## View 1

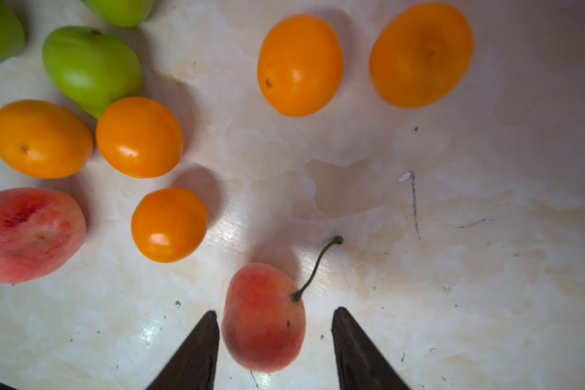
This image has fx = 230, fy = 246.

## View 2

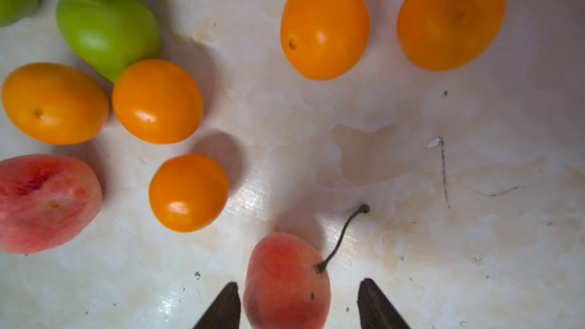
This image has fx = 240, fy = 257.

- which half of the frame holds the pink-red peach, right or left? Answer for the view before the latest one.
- left
